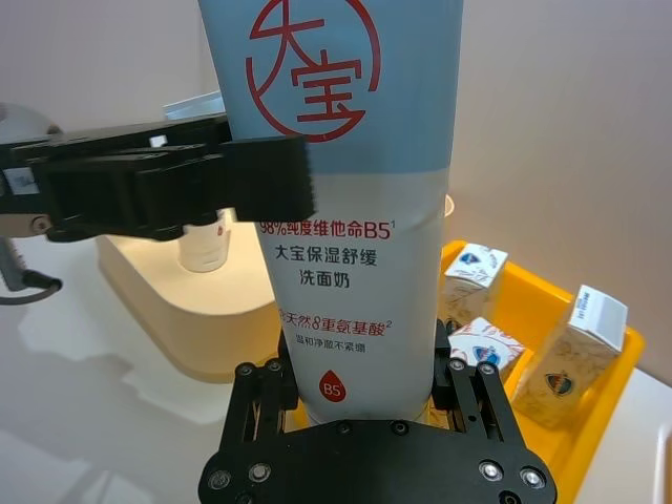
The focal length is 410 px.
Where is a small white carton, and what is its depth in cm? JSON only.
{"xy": [584, 343], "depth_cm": 27.9}
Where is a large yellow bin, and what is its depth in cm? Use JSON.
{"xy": [530, 303], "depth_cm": 38.1}
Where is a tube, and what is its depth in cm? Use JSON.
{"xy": [355, 76], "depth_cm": 9.3}
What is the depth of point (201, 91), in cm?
79.5
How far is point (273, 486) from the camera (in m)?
0.106
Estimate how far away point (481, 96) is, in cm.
42.9
